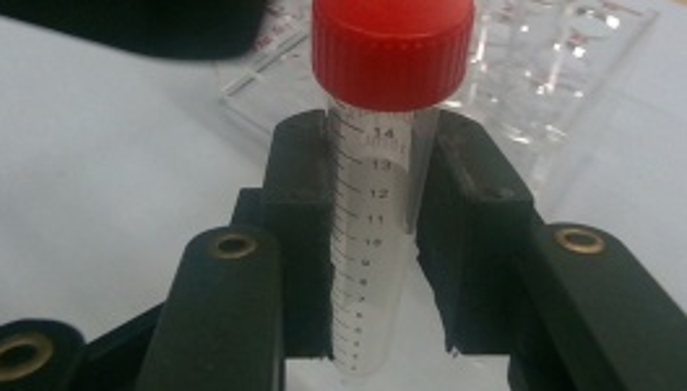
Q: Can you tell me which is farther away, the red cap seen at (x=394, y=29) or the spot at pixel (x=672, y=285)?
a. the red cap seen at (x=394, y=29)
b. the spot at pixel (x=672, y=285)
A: b
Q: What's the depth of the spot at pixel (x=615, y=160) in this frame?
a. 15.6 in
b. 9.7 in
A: b
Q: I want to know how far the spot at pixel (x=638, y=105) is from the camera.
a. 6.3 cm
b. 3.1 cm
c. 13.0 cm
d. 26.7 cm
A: d
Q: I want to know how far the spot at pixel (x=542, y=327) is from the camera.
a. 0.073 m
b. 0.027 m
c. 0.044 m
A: a
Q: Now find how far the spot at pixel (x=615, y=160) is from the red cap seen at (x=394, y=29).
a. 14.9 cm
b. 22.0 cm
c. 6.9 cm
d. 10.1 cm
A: b
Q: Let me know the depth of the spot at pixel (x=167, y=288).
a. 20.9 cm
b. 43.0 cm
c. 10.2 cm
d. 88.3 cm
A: a
